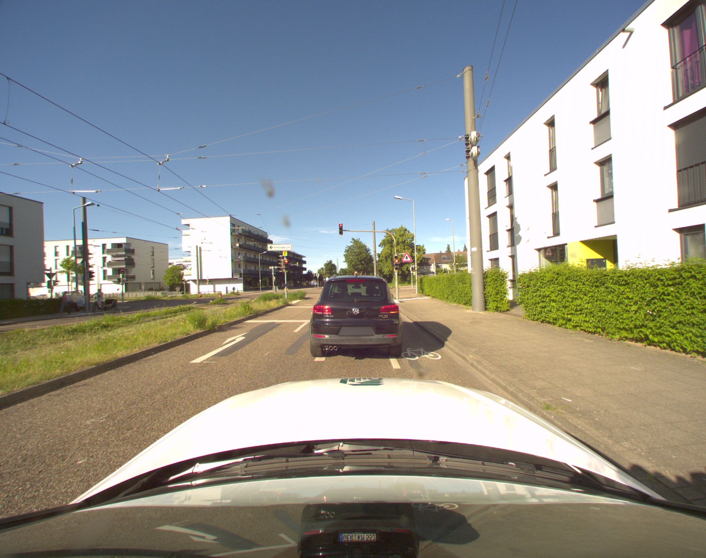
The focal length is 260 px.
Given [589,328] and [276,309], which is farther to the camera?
[276,309]

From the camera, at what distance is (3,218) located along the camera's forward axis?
1983cm

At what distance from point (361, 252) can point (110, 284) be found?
5769cm

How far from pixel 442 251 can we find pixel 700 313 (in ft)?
248

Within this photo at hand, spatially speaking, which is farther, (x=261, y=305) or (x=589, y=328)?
(x=261, y=305)

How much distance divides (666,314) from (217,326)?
1035 cm

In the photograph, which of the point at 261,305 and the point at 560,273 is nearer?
the point at 560,273

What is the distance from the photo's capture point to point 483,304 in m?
10.7

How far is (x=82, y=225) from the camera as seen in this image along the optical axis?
24.0m

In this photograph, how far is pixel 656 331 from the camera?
474 centimetres

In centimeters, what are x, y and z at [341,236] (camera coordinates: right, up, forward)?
(-121, 306, 1982)

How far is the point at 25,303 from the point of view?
1756 centimetres

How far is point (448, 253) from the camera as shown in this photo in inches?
2952

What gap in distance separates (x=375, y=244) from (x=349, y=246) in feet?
57.0

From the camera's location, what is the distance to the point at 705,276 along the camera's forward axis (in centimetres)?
398

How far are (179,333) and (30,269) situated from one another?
2550 cm

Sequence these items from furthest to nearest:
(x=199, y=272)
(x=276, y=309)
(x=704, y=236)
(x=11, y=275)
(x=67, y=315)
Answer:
(x=199, y=272)
(x=11, y=275)
(x=67, y=315)
(x=276, y=309)
(x=704, y=236)

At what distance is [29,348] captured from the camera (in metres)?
7.14

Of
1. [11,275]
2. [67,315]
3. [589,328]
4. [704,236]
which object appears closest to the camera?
[589,328]

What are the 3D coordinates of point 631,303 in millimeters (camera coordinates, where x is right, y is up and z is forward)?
(5314, -504, 5138)

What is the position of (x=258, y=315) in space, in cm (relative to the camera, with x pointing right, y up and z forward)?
(-445, -169, 1188)

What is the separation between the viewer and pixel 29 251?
21.1 metres

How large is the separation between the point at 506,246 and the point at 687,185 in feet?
27.2
